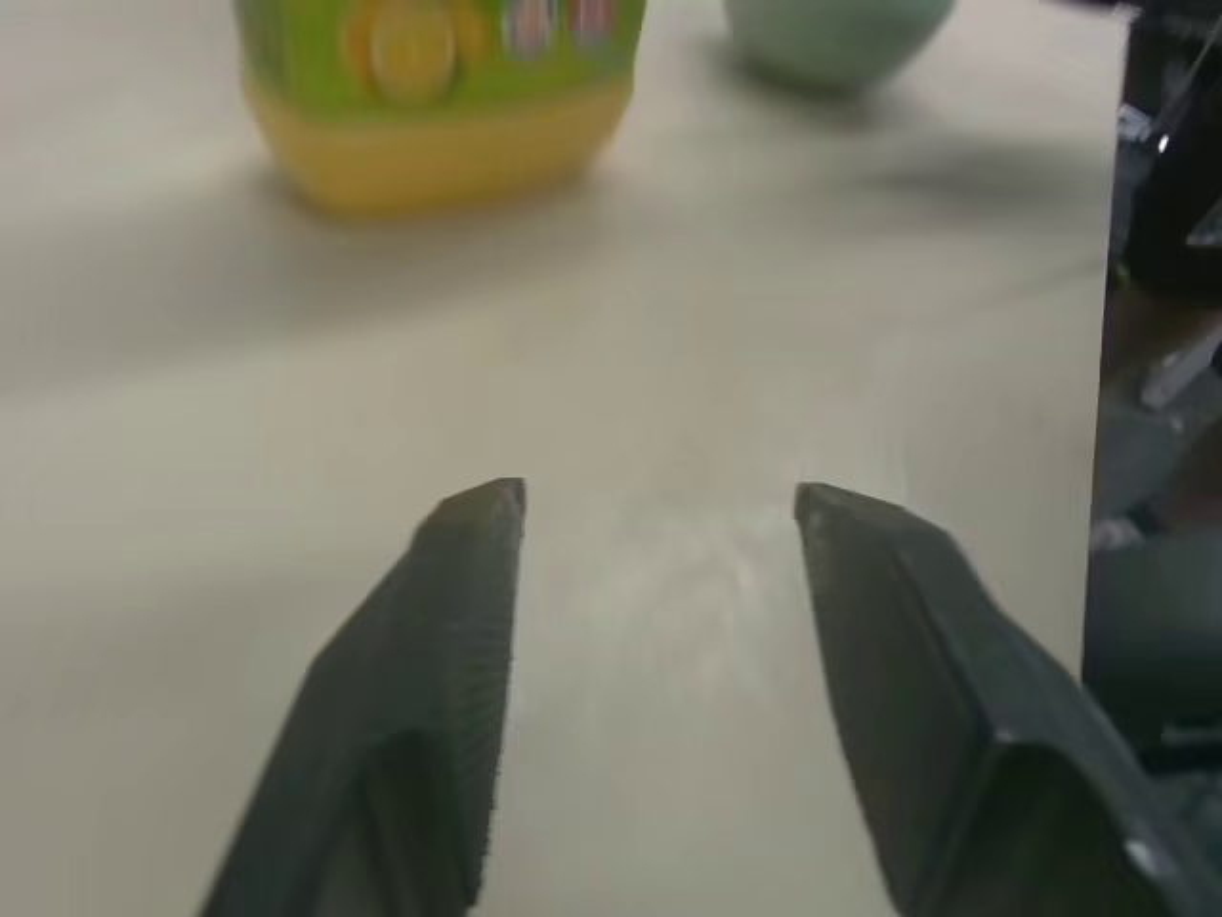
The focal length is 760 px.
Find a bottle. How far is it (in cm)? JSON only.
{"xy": [396, 106], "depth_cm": 20.9}
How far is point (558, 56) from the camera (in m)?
0.219
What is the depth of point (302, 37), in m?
0.187
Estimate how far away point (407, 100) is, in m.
0.209
